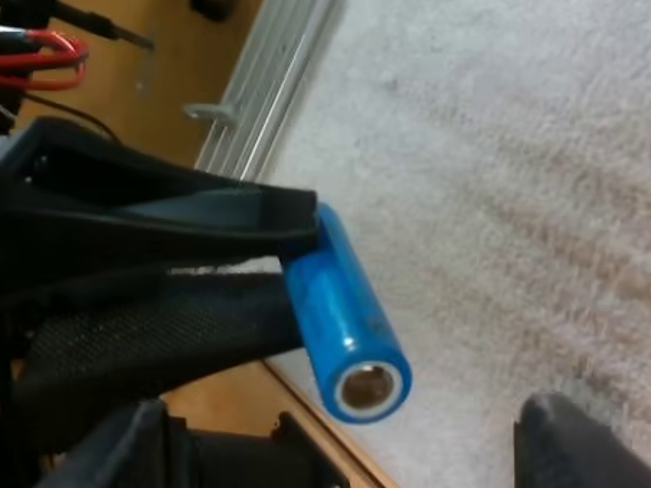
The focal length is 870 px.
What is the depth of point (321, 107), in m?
0.613
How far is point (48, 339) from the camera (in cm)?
19.8
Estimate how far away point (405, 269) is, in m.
0.505
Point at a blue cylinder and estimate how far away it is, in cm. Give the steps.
Location: (362, 369)
Endpoints: (303, 333), (376, 299)
Span in pixels = sqrt((376 - 303)**2 + (333 - 299)**2) = 81 px
Physical span ~ 1.7 cm
Distance = focal length * physical span / span in pixels = 870 * 1.7 / 81 = 18.3 cm
